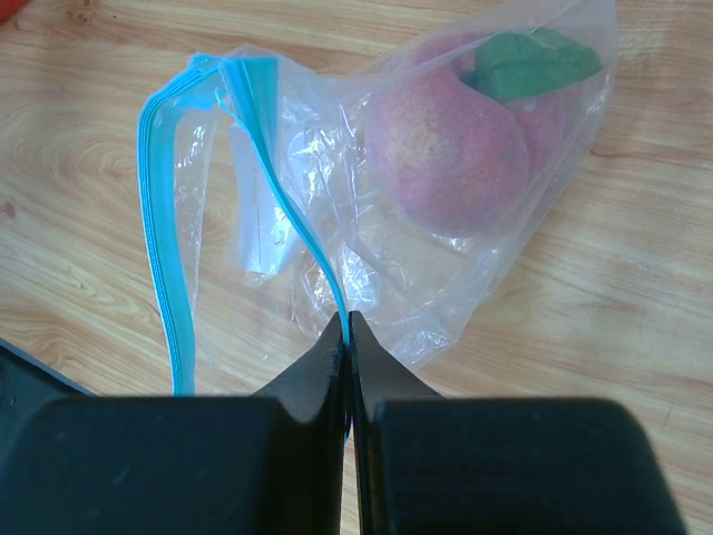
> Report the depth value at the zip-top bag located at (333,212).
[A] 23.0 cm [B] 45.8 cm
[A]
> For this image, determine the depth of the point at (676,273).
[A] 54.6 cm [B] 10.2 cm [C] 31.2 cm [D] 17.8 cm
[D]
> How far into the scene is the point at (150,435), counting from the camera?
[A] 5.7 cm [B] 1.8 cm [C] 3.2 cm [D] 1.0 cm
[C]
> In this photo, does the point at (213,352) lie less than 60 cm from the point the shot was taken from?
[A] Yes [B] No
[A]
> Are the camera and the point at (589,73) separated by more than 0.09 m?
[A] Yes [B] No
[A]
